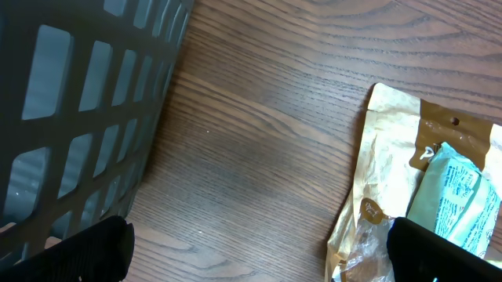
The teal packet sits 18.3 cm from the gripper's fingertips.
